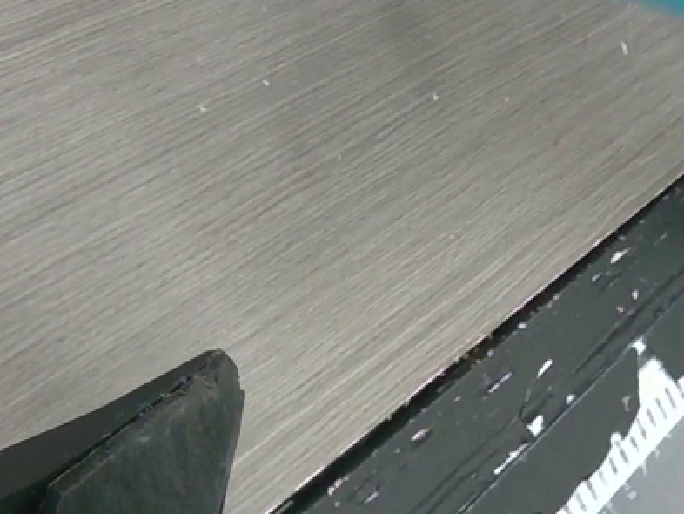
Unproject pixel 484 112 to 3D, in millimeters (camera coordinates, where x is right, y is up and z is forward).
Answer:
(83, 84, 432)

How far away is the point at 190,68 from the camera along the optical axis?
366 mm

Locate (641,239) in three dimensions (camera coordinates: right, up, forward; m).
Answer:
(0.198, 0.012, 0.473)

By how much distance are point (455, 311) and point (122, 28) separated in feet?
0.689

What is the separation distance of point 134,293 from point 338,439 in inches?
4.64

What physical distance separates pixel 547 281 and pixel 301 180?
6.34 inches

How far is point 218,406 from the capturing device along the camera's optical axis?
13.9cm

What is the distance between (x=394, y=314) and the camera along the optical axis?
0.396 m

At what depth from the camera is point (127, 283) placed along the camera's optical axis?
0.347 meters

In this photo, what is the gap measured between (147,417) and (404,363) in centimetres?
29.0

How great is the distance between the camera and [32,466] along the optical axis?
96 millimetres

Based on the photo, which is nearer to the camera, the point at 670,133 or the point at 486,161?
the point at 486,161

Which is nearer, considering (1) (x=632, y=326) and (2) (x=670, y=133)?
(1) (x=632, y=326)

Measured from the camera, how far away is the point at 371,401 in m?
0.386

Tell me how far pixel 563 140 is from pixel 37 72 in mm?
284

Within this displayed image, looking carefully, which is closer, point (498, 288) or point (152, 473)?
point (152, 473)

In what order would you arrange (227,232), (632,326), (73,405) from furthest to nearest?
(632,326), (227,232), (73,405)

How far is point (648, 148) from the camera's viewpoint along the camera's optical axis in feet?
1.593

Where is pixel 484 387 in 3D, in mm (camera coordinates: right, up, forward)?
(80, -73, 413)

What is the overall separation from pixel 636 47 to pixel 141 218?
1.115 feet

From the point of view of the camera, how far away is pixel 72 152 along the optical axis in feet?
1.124

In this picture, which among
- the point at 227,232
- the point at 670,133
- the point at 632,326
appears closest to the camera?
the point at 227,232

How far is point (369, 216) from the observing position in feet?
1.298
